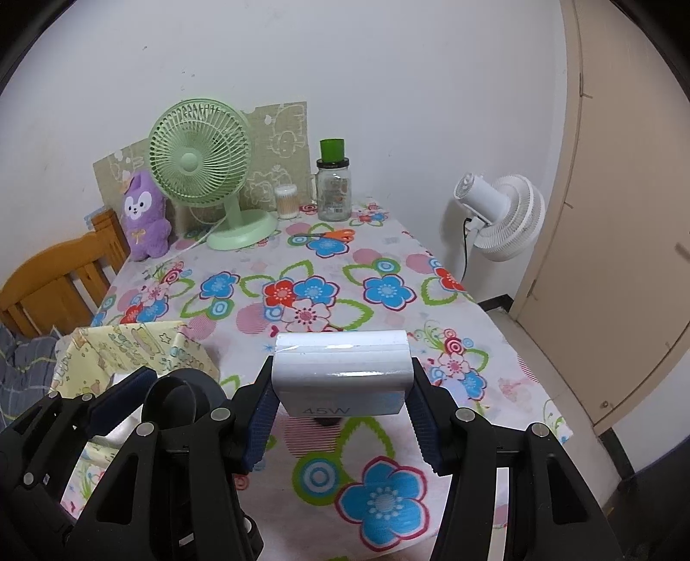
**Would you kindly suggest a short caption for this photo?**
Gripper above a flowery tablecloth

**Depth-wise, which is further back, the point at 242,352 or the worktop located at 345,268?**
The worktop located at 345,268

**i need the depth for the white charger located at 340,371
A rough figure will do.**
10 centimeters

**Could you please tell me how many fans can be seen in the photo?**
Two fans

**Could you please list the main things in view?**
There is a black gripper holding a white block, a table with a floral cloth, a green fan, a white fan, a purple plush toy, a jar with a green lid, a patterned box, a wooden chair and a door.

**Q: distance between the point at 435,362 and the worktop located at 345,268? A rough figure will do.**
23 centimeters

